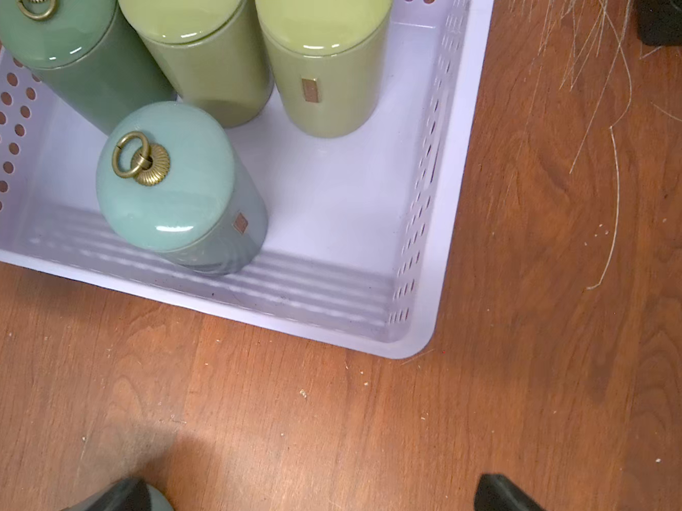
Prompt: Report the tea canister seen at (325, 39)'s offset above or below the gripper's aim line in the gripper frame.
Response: In the end effector frame, the vertical misalignment between the approach axis and the tea canister seen at (325, 39) is 12.3 centimetres up.

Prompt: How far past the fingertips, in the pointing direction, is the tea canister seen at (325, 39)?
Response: Depth-wise, along the approach, the tea canister seen at (325, 39) lies in front of the fingers by 16.1 centimetres.

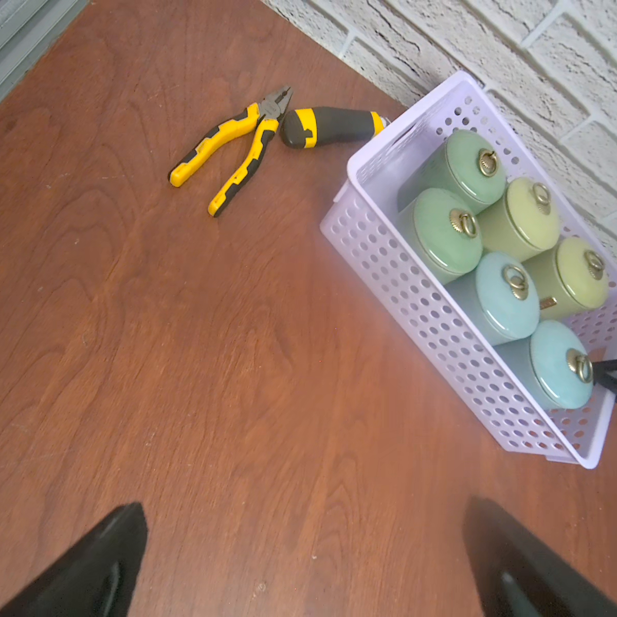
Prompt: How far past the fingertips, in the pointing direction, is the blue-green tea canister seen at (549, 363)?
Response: Depth-wise, along the approach, the blue-green tea canister seen at (549, 363) lies in front of the fingers by 21.0 centimetres.

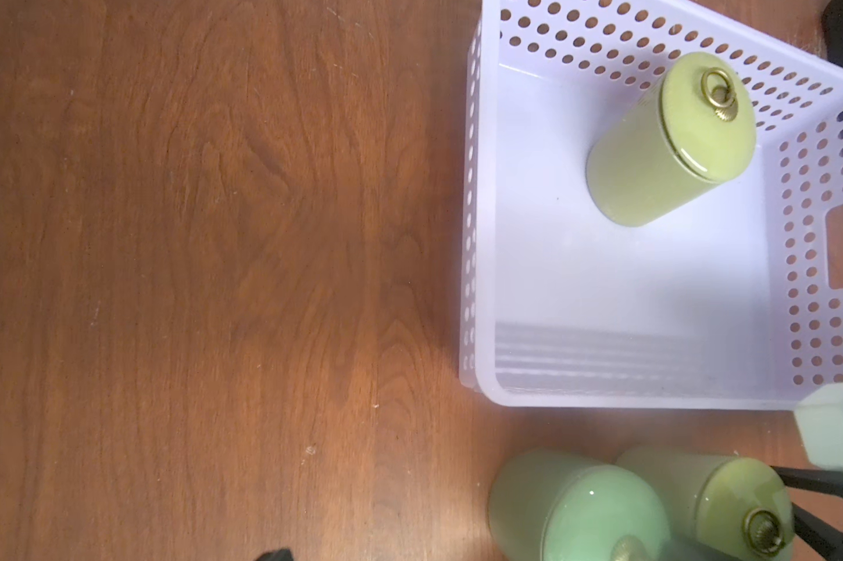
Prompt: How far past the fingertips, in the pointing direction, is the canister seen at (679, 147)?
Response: Depth-wise, along the approach, the canister seen at (679, 147) lies in front of the fingers by 20.7 centimetres.

